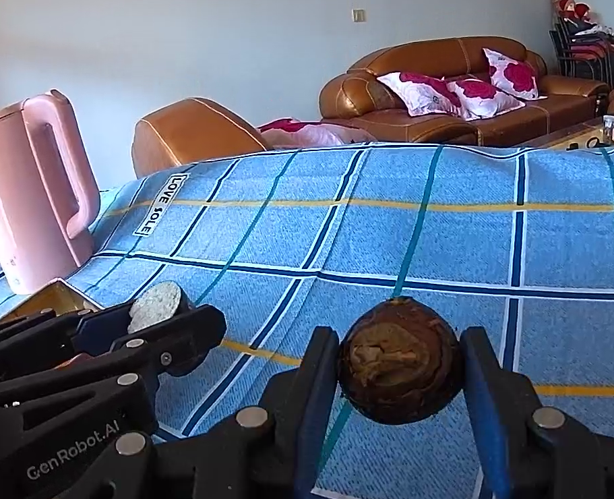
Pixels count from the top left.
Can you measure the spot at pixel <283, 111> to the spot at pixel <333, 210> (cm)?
230.5 cm
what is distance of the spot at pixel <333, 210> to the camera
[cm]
35.6 cm
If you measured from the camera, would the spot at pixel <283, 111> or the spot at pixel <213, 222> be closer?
The spot at pixel <213, 222>
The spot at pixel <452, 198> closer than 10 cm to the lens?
Nope
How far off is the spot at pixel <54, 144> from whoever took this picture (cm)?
42.5 cm
